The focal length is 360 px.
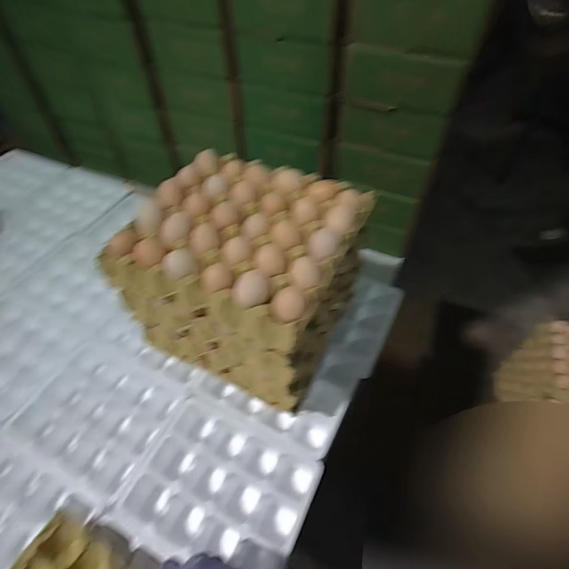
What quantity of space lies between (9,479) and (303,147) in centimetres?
88.8

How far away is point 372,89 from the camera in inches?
24.74

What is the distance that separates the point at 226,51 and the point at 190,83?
0.498 feet

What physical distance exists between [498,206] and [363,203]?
2.313 meters

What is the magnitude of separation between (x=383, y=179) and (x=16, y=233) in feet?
2.616

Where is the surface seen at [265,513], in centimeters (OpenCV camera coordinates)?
(-2.8, 33.8, 53.4)

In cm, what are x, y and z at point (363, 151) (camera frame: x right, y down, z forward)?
(15.7, -26.2, 71.7)

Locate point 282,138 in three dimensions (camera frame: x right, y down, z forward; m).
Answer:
(-0.005, -0.364, 0.901)

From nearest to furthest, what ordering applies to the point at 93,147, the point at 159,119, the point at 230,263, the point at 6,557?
the point at 230,263 → the point at 6,557 → the point at 159,119 → the point at 93,147

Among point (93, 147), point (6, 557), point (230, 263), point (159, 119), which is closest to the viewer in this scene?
point (230, 263)

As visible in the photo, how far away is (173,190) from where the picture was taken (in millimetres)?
528

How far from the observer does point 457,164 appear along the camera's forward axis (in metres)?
2.354

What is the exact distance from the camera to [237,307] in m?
0.418

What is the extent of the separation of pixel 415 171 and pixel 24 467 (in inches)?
32.63

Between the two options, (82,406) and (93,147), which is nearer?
(82,406)

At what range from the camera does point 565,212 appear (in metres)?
2.169

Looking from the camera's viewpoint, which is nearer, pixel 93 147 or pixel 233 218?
pixel 233 218

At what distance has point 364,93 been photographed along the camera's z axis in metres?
0.637

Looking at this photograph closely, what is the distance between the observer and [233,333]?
17.26 inches

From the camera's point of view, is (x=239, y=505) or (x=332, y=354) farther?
(x=332, y=354)

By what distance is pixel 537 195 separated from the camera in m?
2.225

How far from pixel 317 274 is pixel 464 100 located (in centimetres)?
224.6

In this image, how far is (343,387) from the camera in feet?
2.031
